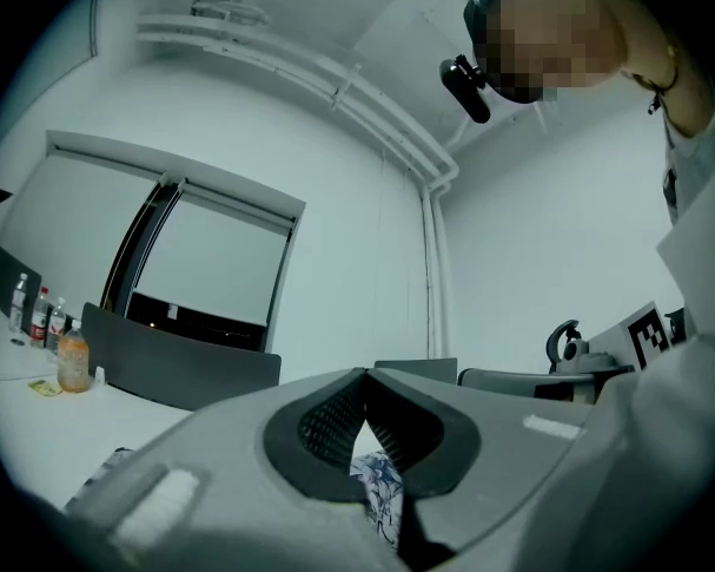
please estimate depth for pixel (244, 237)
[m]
0.855 metres

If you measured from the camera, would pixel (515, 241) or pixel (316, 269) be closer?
Pixel (316, 269)

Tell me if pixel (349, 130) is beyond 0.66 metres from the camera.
Yes

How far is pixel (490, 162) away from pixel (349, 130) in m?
1.536 metres

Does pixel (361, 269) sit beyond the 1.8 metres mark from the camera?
No

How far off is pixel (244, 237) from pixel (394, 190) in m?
1.250 metres

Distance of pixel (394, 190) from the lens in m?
1.440 metres

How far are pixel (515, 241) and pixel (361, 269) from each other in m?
1.286 metres

